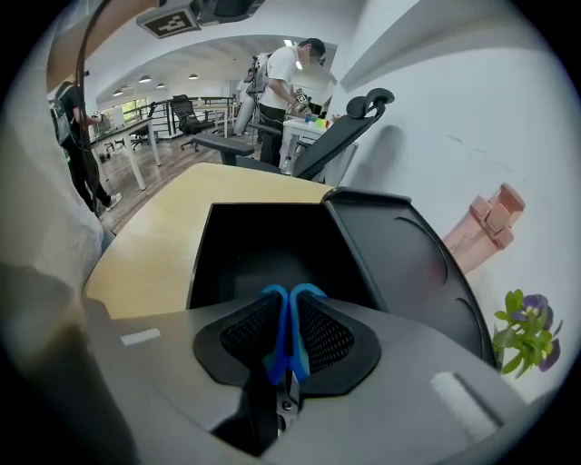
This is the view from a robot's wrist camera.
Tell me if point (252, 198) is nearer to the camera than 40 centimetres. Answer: Yes.
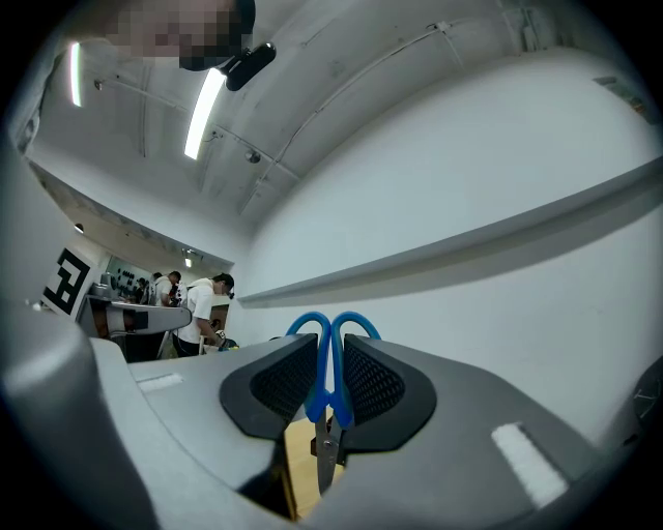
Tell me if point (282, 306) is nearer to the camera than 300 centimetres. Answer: Yes.
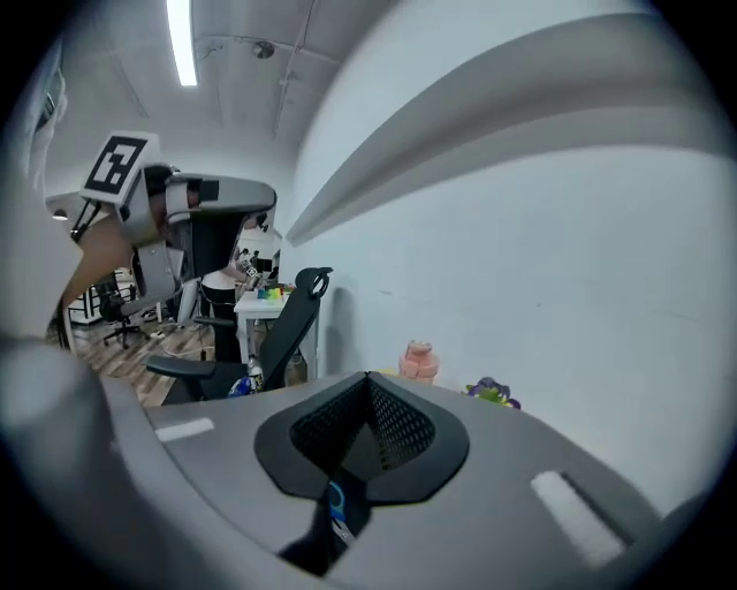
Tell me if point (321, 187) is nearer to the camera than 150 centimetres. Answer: Yes.
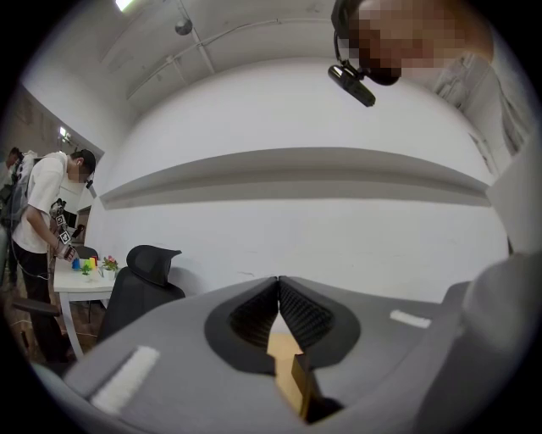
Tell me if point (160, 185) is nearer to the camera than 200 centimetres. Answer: Yes.
